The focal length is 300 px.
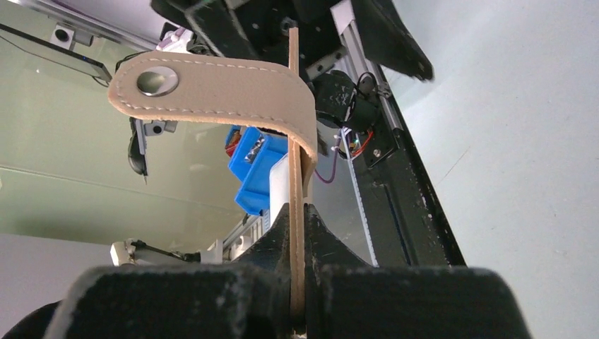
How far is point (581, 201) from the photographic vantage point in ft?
0.990

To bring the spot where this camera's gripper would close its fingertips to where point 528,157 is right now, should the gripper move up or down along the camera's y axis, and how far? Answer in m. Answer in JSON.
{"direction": "up", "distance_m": 0.033}

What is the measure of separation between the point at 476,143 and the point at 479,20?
197 millimetres

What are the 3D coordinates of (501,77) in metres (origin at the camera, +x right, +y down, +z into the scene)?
(0.266, -0.125, 0.402)

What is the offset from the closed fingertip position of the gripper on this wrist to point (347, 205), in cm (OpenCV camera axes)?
(9.0, 5.1, 45.1)

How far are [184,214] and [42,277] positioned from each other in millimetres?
766

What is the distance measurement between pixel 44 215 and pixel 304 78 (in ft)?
6.642

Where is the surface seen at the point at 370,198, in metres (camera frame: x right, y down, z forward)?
(0.123, 0.050, 0.547)

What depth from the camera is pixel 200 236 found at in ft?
6.630

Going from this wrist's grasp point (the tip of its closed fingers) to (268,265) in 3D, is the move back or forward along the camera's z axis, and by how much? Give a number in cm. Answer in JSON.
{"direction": "back", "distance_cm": 7.5}

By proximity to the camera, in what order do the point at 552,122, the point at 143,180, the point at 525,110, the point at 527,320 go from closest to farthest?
the point at 527,320, the point at 552,122, the point at 525,110, the point at 143,180

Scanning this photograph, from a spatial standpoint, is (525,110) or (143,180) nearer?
(525,110)

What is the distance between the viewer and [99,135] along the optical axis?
1.343 meters

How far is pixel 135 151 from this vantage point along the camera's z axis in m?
0.700

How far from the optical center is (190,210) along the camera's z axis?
181.5 centimetres

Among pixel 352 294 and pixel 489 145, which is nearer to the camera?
pixel 352 294

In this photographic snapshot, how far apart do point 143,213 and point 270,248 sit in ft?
6.308

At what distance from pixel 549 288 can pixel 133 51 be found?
911 millimetres

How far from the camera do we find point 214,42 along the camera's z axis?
19.5cm

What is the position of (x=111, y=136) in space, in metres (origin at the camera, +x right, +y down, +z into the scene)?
(-0.862, -0.154, 1.362)

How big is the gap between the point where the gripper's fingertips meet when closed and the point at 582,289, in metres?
0.314

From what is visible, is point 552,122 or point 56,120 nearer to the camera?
point 552,122

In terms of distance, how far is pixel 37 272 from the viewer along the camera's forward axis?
1589mm

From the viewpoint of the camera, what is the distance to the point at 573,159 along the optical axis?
1.036 feet

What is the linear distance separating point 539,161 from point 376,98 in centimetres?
30.6

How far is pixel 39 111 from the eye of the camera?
1.214m

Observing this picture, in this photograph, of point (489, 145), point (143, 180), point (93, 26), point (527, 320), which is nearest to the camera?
point (527, 320)
